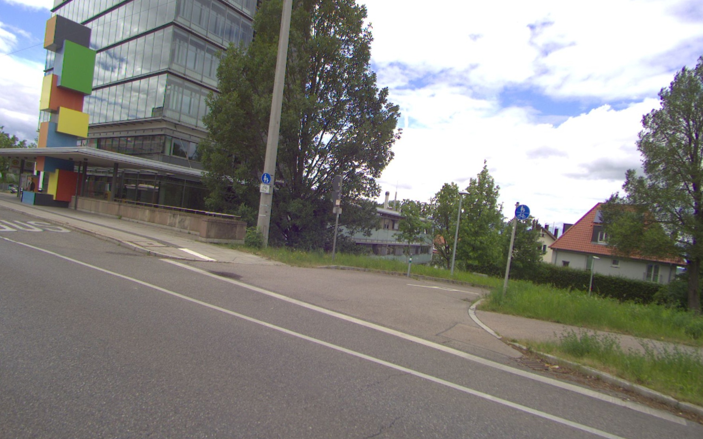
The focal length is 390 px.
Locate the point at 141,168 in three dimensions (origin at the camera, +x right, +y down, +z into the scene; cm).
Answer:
(-1372, -316, 2537)

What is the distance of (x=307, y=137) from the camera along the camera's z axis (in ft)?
55.0

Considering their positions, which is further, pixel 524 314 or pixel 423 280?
pixel 423 280

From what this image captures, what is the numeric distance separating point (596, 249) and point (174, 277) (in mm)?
49845

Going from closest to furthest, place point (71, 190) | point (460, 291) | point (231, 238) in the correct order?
point (460, 291)
point (231, 238)
point (71, 190)

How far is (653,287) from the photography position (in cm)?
4019

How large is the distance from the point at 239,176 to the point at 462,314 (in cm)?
1215

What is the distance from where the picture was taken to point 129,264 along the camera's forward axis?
9.46 m

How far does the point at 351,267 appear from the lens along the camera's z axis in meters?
14.2

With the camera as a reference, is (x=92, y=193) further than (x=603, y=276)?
No

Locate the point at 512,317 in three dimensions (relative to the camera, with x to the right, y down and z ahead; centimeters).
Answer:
(385, 226, 937)

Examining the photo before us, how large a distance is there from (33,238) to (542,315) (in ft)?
47.6

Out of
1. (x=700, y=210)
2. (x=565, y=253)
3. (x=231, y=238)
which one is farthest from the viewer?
(x=565, y=253)

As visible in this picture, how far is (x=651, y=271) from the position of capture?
43.1 m

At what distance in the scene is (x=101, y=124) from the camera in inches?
1276

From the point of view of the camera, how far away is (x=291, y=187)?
765 inches

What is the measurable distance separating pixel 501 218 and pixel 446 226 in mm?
5493

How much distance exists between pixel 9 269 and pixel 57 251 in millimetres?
2945

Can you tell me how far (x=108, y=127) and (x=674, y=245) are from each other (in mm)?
44631

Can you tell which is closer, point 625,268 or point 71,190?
point 71,190

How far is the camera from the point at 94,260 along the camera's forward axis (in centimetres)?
920

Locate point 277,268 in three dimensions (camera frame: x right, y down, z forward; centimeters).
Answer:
(-225, 144, 1184)

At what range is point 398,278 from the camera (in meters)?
14.5
